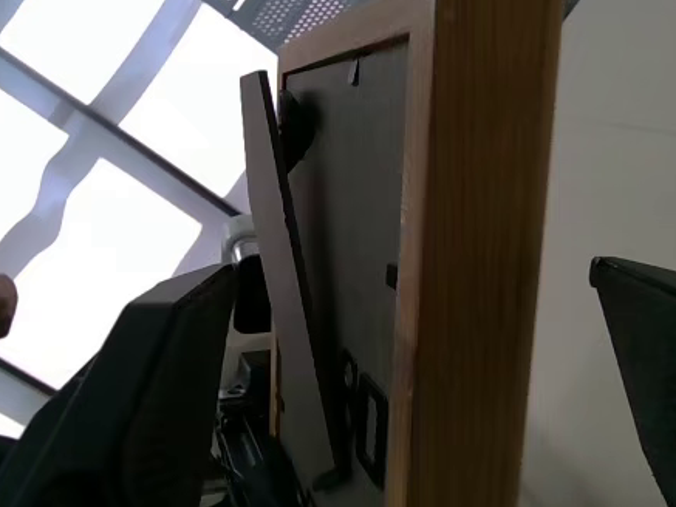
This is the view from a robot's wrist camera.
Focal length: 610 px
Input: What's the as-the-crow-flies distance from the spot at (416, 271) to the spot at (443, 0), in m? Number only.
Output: 0.04
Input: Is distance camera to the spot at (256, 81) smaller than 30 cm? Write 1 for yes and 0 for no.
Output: 1
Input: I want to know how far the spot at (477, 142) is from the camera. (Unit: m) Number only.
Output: 0.09
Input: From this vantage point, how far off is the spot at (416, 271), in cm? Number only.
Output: 9
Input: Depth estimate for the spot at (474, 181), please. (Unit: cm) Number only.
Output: 9
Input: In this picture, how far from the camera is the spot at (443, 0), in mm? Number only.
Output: 81
